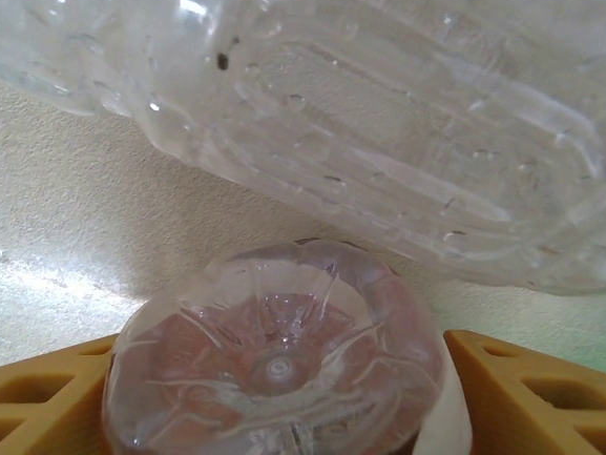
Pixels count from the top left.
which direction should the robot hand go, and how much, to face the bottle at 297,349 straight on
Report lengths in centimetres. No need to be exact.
0 cm right / 2 cm up
